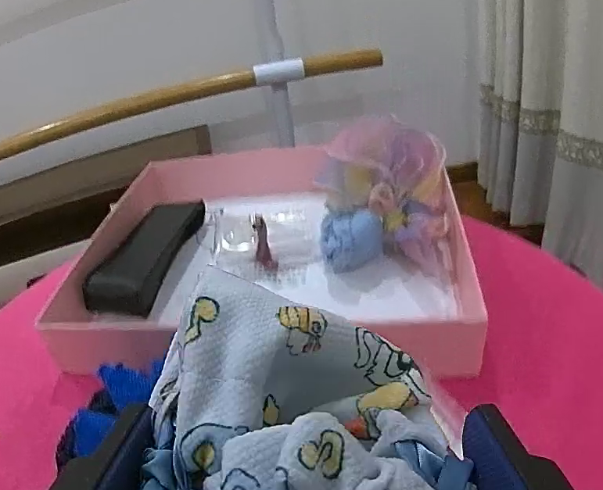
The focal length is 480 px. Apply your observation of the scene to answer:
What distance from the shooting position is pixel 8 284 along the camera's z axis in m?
1.31

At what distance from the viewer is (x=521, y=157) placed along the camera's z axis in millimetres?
1382

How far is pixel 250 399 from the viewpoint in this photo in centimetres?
10.1

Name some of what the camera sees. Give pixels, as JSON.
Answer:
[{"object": "printed cloth pouch", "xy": [314, 408]}]

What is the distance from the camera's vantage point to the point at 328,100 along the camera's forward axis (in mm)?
1631

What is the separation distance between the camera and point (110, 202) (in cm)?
129.7

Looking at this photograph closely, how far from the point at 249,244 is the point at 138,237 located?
0.310 ft

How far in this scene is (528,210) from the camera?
148.0 cm

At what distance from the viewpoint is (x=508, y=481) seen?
7.8cm

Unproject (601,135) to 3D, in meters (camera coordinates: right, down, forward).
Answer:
(0.780, -0.304, 1.069)

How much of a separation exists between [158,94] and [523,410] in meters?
1.17

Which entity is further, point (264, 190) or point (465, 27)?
point (465, 27)

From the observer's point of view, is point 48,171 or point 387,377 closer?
point 387,377

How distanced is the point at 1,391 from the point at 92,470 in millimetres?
298

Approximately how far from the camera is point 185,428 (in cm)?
9.6

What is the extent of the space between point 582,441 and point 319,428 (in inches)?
7.99

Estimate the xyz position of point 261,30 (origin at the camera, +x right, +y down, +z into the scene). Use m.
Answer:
(-0.128, -0.688, 1.429)
